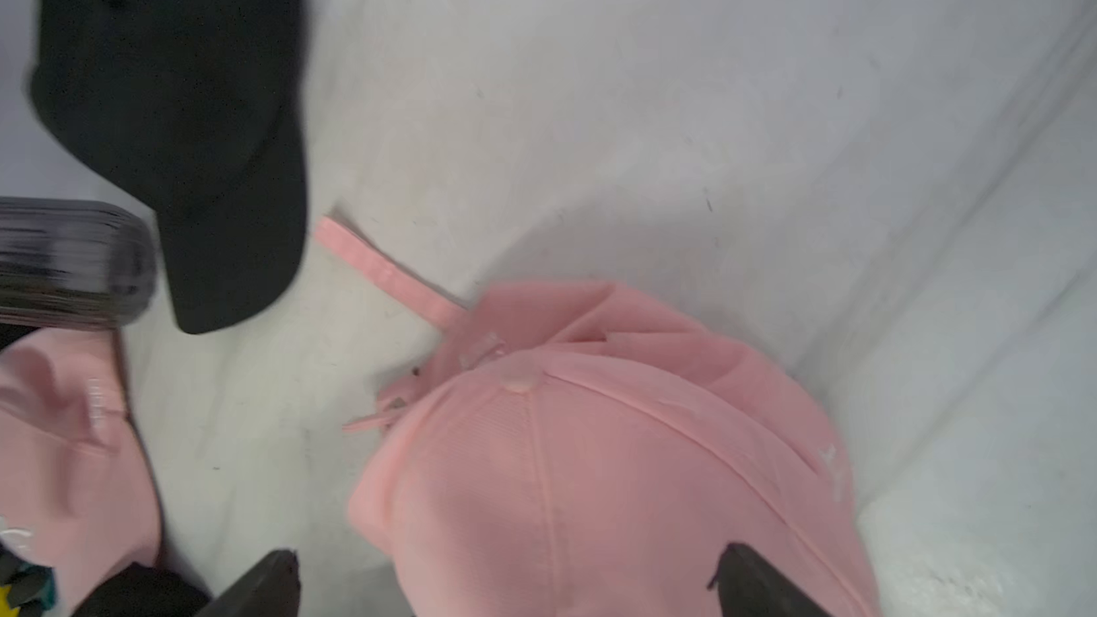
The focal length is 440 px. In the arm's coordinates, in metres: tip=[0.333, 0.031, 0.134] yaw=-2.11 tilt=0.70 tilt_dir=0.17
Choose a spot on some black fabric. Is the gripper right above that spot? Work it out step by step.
Black fabric: at (165, 94)
Going straight down, the gripper lands at: (576, 506)
Offset right in the picture ≈ -0.250 m
Offset up in the picture ≈ 0.179 m
Picture right, in the arm's axes = (cos(yaw), sin(yaw)) = (cos(-2.11), sin(-2.11)) = (-0.513, -0.858)
Picture up, in the arm's axes = (-sin(yaw), cos(yaw)) = (0.858, -0.513)
Move = offset right × picture right + offset up × picture up = -0.250 × (-0.513, -0.858) + 0.179 × (0.858, -0.513) = (0.282, 0.123) m
Goal = tip + move = (0.333, 0.031) + (0.282, 0.123) = (0.615, 0.154) m
Distance to move = √(0.282² + 0.123²) = 0.308 m
Lined up (within 0.02 m)? 0.308 ≥ 0.02, so no
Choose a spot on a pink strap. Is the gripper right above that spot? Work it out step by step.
Pink strap: at (332, 234)
Going straight down, the gripper lands at: (576, 506)
Offset right in the picture ≈ -0.190 m
Offset up in the picture ≈ 0.110 m
Picture right, in the arm's axes = (cos(yaw), sin(yaw)) = (cos(-2.11), sin(-2.11)) = (-0.513, -0.858)
Picture up, in the arm's axes = (-sin(yaw), cos(yaw)) = (0.858, -0.513)
Move = offset right × picture right + offset up × picture up = -0.190 × (-0.513, -0.858) + 0.110 × (0.858, -0.513) = (0.192, 0.107) m
Goal = tip + move = (0.333, 0.031) + (0.192, 0.107) = (0.525, 0.138) m
Distance to move = √(0.192² + 0.107²) = 0.220 m
Lined up (within 0.02 m)? 0.220 ≥ 0.02, so no
